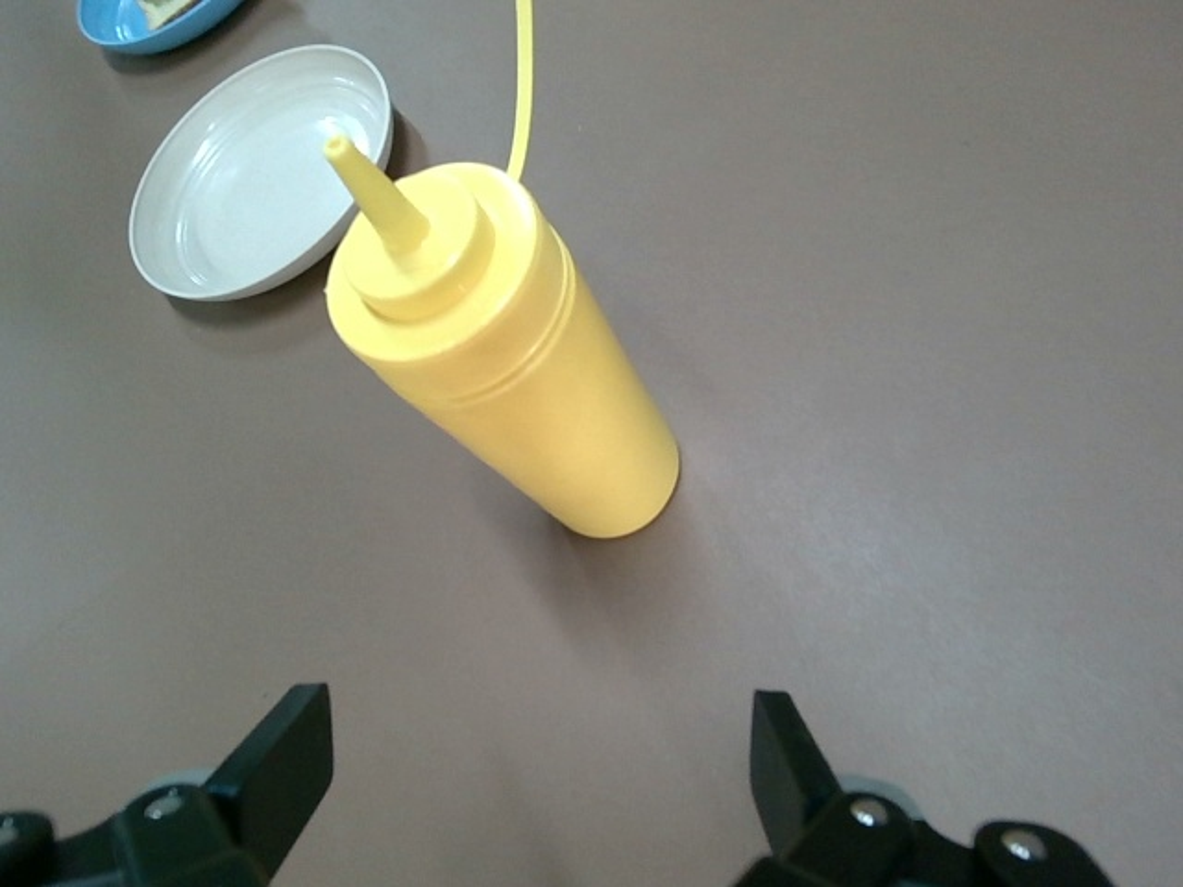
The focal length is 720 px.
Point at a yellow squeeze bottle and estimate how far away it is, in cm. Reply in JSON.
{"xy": [463, 300], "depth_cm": 17.0}
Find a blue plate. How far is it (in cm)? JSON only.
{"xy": [141, 41], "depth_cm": 56.3}
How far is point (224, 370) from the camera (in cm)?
42.9
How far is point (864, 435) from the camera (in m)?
0.294
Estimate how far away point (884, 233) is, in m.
0.324
